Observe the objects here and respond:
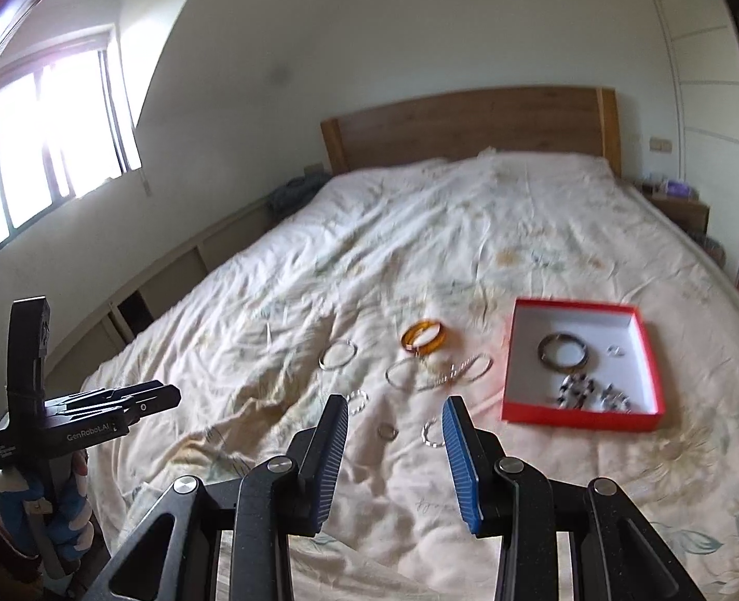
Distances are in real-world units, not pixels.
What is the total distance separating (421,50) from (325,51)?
0.656 metres

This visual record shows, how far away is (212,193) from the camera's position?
1713mm

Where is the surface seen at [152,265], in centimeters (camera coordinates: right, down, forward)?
(-114.5, -20.2, 139.7)

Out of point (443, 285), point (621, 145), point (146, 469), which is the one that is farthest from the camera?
point (621, 145)

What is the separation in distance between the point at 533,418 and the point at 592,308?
22.1 cm

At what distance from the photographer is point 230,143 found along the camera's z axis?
5.819 ft

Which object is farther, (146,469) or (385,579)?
(146,469)

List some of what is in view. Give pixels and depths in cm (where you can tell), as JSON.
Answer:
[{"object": "tiny ring", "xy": [388, 430]}, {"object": "red box", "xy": [582, 367], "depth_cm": 35.7}, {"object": "orange bangle", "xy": [424, 336]}]

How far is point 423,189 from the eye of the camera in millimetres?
1362

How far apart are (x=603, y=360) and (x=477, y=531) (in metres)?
0.423

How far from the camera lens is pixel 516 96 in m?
1.414

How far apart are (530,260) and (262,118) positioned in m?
2.157

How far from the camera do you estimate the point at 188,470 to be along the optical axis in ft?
1.118

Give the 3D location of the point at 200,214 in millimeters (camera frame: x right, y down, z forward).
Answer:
(-998, -512, 1656)

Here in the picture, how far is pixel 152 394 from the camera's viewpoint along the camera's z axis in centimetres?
20.0

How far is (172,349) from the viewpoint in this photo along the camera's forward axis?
2.207 ft

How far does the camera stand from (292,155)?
7.161 ft
